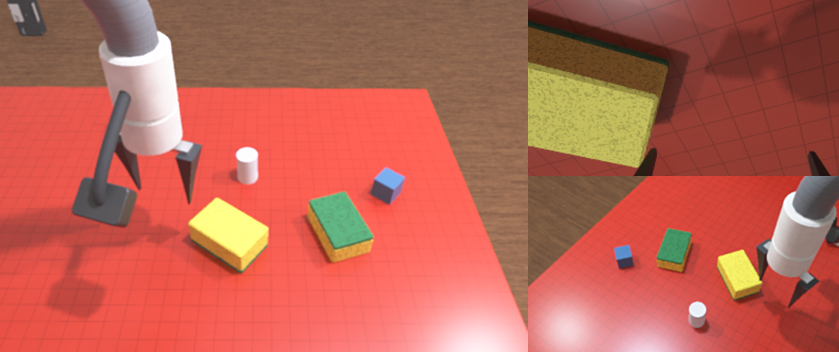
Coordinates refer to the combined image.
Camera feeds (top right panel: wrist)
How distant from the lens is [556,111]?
0.161 metres

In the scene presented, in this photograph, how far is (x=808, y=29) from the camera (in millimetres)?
157

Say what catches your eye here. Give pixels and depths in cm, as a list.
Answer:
- sponge [563, 91]: 15.3 cm

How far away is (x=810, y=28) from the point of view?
157 millimetres

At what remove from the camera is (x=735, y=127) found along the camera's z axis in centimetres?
20.7

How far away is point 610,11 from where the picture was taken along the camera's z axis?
0.168 m

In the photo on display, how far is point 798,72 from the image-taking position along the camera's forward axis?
0.572ft

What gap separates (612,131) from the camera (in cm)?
16.6

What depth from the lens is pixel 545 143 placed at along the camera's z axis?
0.580 ft
